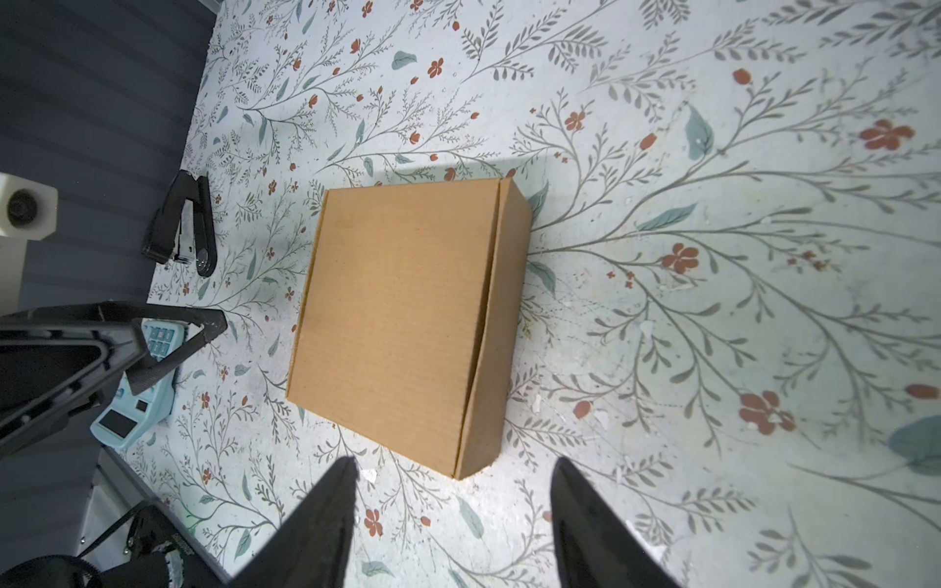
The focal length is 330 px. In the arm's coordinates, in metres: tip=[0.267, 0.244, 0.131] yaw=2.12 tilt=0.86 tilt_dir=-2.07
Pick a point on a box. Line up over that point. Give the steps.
Box: pixel (409, 307)
Spot straight below the gripper: (552, 423)
Error right in the image ≈ -0.067 m
Error up in the image ≈ 0.063 m
Image right, in the arm's axes = (cos(yaw), sin(yaw)) = (cos(2.12), sin(2.12)) = (-0.522, 0.853)
Image up, in the arm's axes = (-sin(yaw), cos(yaw)) = (-0.853, -0.522)
Move = error right × image right + error up × image up = -0.067 × (-0.522, 0.853) + 0.063 × (-0.853, -0.522) = (-0.019, -0.090) m
Goal = tip + move = (0.267, 0.244) + (-0.019, -0.090) = (0.248, 0.154) m
Length of the move = √((-0.019)² + (-0.090)²) = 0.092 m
Lined up already (within 0.02 m)? 0.092 ≥ 0.02, so no
